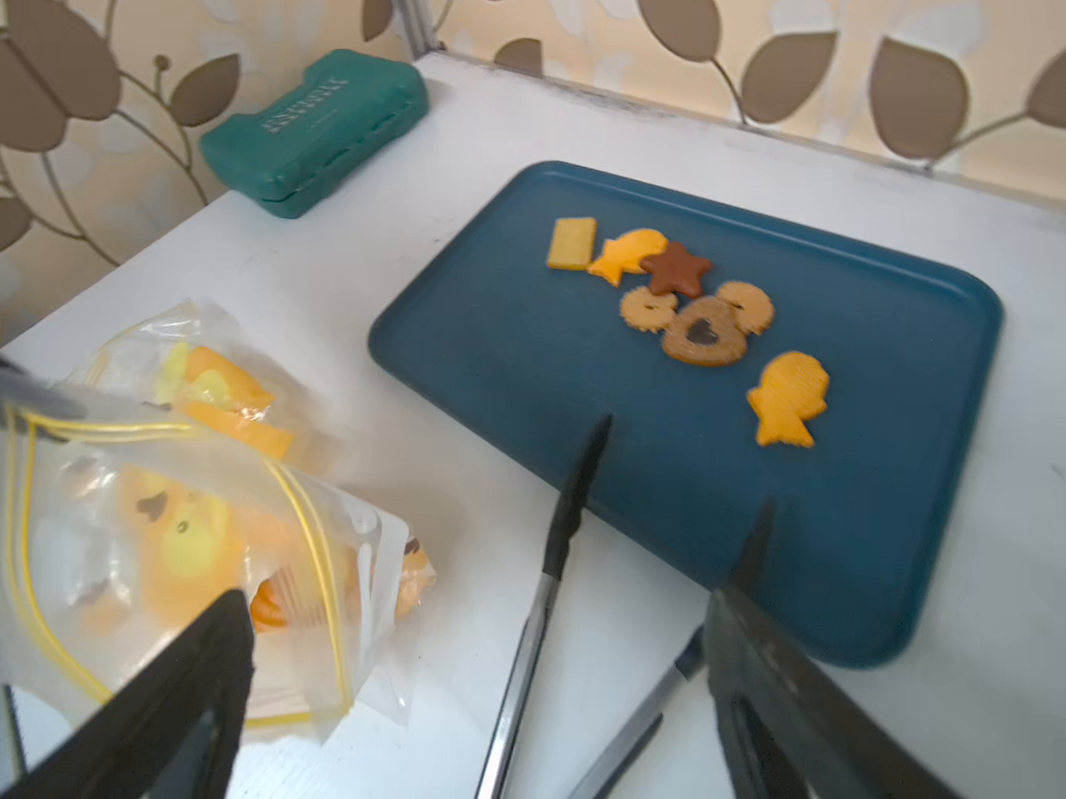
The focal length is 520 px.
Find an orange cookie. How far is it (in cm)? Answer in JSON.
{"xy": [745, 296], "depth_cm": 37.7}
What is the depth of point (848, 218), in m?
0.410
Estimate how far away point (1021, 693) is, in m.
0.228
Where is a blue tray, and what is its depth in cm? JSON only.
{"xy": [506, 338], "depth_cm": 41.0}
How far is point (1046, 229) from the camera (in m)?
0.364
